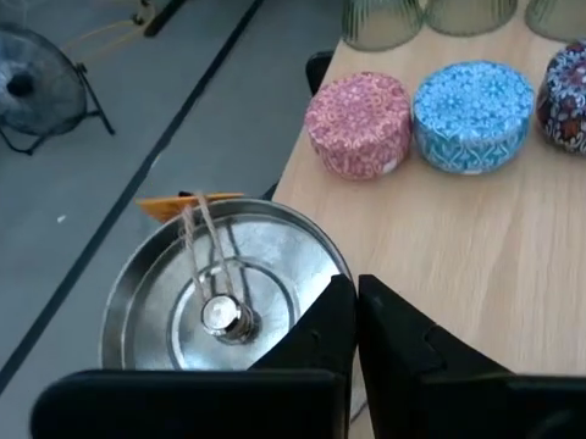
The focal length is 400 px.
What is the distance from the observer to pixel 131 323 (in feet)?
0.463

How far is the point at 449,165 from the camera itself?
0.715 feet

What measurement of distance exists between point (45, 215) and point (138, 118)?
0.648 meters

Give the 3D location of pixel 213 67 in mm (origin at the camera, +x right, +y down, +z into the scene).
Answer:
(-433, -830, 2189)

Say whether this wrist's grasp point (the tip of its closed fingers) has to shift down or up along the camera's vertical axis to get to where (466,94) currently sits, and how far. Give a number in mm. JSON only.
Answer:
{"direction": "up", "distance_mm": 89}

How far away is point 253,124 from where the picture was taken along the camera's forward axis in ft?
6.080

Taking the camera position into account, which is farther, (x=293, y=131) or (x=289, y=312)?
(x=293, y=131)

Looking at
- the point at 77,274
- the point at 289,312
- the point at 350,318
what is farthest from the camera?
the point at 77,274

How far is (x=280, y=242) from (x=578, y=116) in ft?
0.552

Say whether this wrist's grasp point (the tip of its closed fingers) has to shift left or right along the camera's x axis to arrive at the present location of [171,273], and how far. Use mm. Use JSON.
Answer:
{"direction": "left", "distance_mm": 60}

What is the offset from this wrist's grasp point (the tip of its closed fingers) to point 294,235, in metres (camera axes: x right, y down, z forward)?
(-0.015, -0.015, 0.028)

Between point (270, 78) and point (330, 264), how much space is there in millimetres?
2023

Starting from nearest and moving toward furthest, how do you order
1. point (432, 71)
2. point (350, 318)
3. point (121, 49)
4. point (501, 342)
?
point (350, 318) → point (501, 342) → point (432, 71) → point (121, 49)

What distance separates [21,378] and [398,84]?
68.03 inches

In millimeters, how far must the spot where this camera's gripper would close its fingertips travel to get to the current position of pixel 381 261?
120

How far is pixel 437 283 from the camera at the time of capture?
0.677 feet

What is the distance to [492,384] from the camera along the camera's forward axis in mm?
36

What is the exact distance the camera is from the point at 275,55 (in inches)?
83.15

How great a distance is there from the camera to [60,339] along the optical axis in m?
1.494

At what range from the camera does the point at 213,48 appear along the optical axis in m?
2.295

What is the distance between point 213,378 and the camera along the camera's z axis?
3.5 cm

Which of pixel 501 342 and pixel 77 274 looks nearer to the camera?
pixel 501 342

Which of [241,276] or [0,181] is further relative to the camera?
[0,181]

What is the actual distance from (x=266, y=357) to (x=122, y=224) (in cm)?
180.9

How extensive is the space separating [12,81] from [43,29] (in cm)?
135.8

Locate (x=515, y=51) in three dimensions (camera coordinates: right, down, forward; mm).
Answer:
(159, -120, 273)

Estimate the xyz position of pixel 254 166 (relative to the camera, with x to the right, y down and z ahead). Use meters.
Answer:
(-0.161, -0.226, 1.708)
